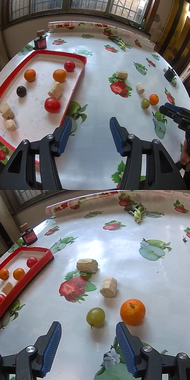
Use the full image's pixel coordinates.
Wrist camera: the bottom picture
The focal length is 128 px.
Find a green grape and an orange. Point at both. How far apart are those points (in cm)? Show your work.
Green grape: at (95, 317), depth ~ 16.7 cm
Orange: at (132, 311), depth ~ 15.1 cm
Offset across the image ~ 4.6 cm
Depth offset = 16.7 - 15.1 = 1.6 cm
Total distance = sqrt(offset across the image**2 + depth offset**2) = sqrt(4.6**2 + 1.6**2) = 4.9 cm
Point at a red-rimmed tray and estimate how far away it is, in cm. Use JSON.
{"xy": [25, 279], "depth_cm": 27.1}
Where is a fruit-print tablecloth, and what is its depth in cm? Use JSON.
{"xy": [125, 248], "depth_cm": 27.7}
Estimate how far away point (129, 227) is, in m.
0.339
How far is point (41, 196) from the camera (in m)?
1.357
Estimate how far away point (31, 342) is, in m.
0.189
